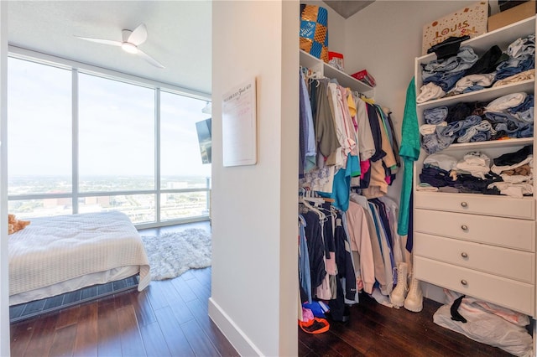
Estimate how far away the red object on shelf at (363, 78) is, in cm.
211.1
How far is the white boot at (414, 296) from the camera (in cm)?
173.3
